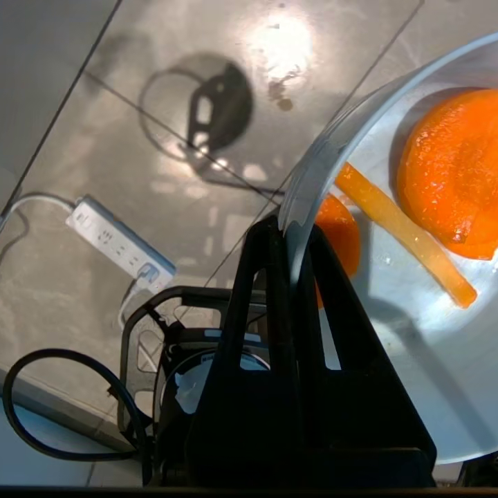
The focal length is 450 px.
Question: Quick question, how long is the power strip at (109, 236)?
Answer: I make the power strip at (109, 236) about 0.212 m.

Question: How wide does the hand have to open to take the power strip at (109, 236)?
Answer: roughly 0.063 m

